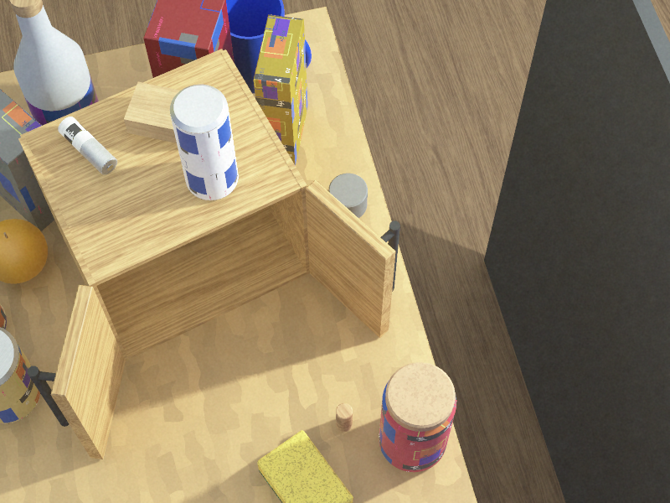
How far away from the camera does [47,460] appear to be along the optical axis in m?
1.300

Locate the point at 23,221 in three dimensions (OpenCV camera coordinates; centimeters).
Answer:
(-35.3, -3.4, 136.6)

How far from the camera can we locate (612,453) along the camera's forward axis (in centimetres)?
186.4

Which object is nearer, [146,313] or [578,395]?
[146,313]

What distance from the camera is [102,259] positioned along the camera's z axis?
1.181m

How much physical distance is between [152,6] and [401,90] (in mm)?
603

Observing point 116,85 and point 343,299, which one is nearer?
point 343,299

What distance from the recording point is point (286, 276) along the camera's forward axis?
1.390 metres

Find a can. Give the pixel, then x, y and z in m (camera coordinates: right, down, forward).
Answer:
(204, 141), at (-0.119, -0.101, 1.106)

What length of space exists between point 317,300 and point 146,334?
197 millimetres

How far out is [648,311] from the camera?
5.147ft

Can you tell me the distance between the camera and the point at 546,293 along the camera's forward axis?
6.674 ft

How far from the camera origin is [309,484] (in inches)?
49.42

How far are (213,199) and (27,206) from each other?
281mm

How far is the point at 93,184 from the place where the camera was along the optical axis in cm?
121.9

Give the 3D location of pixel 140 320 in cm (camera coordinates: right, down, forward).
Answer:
(-22.0, 7.8, 136.6)

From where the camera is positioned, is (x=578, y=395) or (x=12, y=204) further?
(x=578, y=395)

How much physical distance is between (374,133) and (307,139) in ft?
3.637
